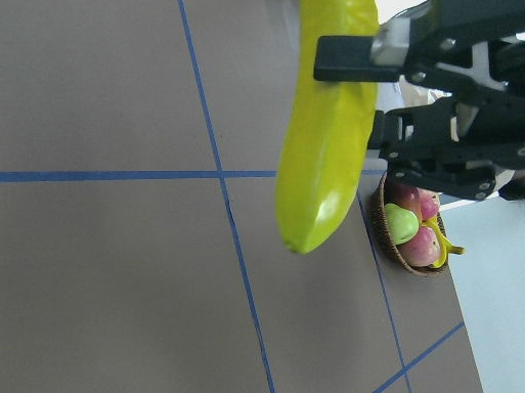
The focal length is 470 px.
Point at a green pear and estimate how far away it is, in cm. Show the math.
Pixel: (403, 221)
Opposite edges: (396, 205), (408, 239)
Span in the image = √((408 − 396)² + (239 − 205)²) = 36 px
Real span ≈ 7.3 cm
Distance = focal length × real span / span in the image = 470 × 7.3 / 36 = 95.3 cm
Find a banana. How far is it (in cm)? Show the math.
Pixel: (331, 126)
Opposite edges: (291, 116), (372, 124)
Span in the image = √((372 − 291)² + (124 − 116)²) = 81 px
Real span ≈ 4.5 cm
Distance = focal length × real span / span in the image = 470 × 4.5 / 81 = 26.1 cm
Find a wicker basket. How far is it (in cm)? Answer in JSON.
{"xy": [378, 216], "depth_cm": 94.5}
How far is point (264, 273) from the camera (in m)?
0.68
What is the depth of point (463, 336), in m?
1.17
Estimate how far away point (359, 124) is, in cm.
26.5
